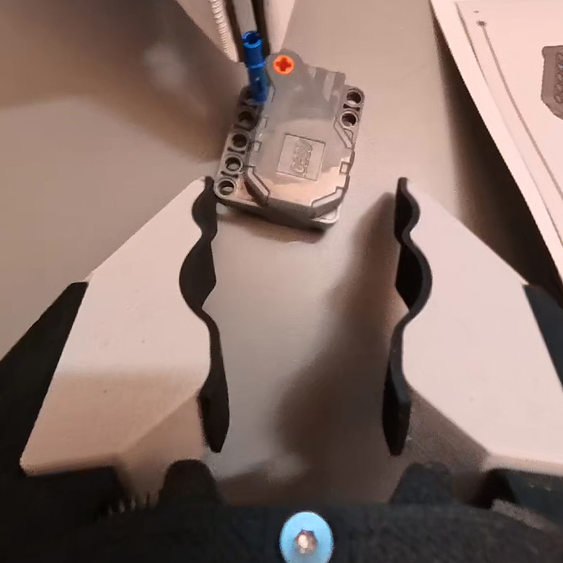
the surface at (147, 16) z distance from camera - 16.0 cm.
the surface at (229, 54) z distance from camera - 10.8 cm.
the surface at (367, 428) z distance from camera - 14.7 cm.
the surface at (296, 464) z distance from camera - 14.5 cm.
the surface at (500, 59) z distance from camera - 15.1 cm.
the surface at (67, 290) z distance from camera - 9.2 cm.
